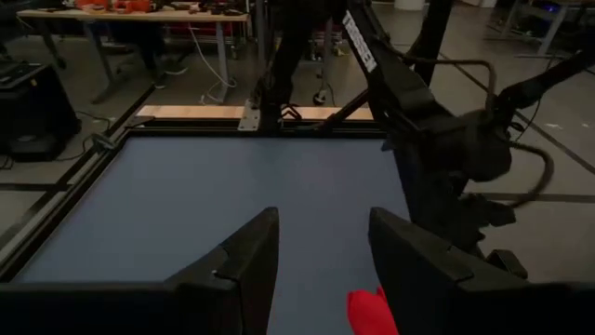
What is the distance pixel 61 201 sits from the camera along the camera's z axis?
1.834 ft

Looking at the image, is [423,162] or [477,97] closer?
[423,162]

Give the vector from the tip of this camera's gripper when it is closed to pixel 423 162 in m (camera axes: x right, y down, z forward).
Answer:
(0.134, -0.028, 0.239)

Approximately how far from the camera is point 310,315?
409 millimetres

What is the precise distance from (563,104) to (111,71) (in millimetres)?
4600

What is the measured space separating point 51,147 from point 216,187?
2.17 meters

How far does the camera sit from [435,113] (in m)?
0.37

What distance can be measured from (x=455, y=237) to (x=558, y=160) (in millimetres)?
2407

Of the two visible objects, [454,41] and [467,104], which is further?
[454,41]

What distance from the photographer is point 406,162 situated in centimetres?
36.8

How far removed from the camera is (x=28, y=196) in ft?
5.91

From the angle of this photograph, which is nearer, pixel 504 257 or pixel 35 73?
pixel 504 257

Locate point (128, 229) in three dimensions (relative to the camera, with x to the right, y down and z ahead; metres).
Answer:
(-0.300, 0.104, 0.525)

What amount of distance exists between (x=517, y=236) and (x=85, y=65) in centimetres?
449.1

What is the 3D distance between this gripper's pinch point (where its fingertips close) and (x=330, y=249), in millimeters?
408

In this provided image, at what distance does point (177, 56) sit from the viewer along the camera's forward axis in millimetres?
3481

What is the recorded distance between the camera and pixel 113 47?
3.72m

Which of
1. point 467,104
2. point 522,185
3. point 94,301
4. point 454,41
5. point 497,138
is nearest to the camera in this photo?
point 94,301

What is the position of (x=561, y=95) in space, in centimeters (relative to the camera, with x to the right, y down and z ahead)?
(265.4, -75.5, 300.9)

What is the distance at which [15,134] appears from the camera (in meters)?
2.02

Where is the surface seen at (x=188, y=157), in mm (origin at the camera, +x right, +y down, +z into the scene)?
(-260, -29, 704)

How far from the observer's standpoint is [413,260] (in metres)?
0.07

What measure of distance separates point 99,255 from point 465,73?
3995mm

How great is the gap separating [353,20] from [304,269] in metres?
0.37

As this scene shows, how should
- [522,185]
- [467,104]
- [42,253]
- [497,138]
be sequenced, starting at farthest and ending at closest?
[467,104]
[522,185]
[42,253]
[497,138]

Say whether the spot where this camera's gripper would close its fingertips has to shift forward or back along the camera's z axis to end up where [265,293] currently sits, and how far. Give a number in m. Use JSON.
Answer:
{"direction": "back", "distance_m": 0.029}

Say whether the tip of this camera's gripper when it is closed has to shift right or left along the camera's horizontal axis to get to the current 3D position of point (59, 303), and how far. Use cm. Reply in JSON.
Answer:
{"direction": "left", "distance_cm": 3.8}
